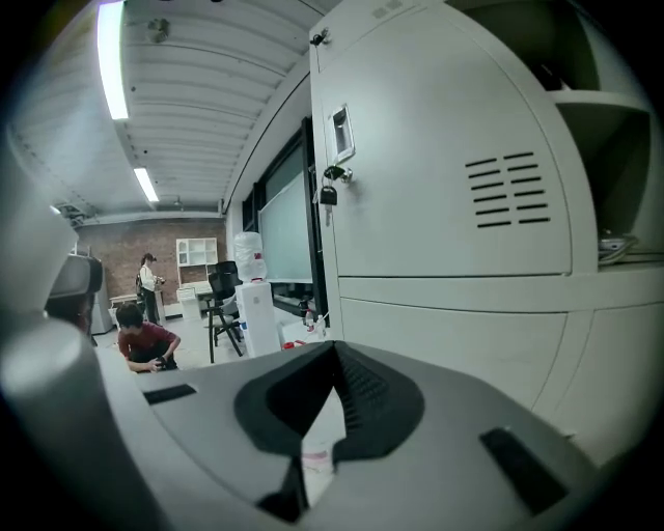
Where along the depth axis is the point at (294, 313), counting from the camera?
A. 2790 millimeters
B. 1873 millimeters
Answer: B.
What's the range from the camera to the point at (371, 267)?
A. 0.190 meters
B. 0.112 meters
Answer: A.
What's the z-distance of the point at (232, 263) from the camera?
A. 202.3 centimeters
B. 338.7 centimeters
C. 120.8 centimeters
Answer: A.
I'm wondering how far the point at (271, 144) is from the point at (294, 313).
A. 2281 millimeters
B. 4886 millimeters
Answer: A.
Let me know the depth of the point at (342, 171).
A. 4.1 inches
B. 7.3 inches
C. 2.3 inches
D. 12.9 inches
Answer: B.
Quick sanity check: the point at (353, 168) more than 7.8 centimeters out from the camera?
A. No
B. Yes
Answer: B.
